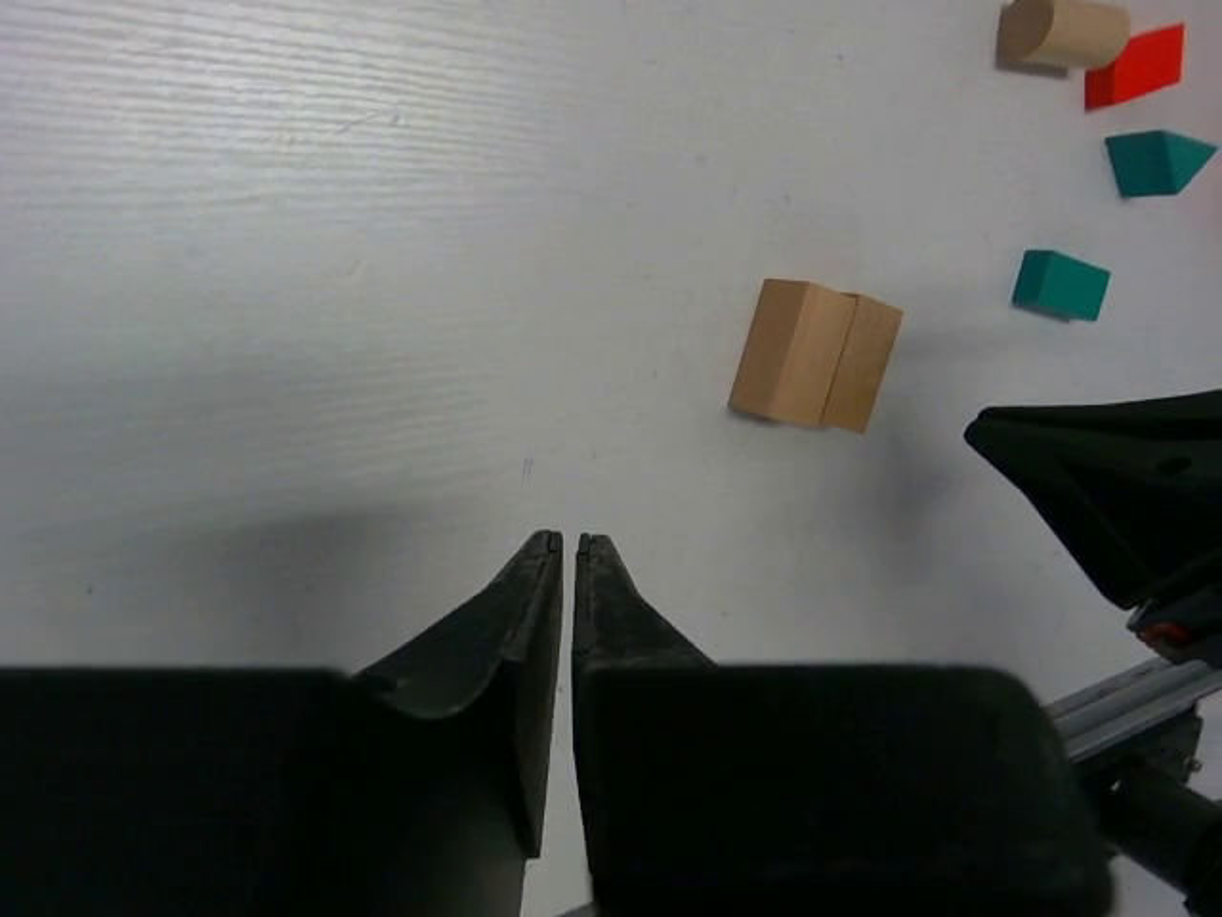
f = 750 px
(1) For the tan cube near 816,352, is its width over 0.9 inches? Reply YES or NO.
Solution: YES
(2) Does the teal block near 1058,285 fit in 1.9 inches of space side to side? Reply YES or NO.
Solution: YES
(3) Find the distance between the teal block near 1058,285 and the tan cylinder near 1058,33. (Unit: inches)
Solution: 4.2 inches
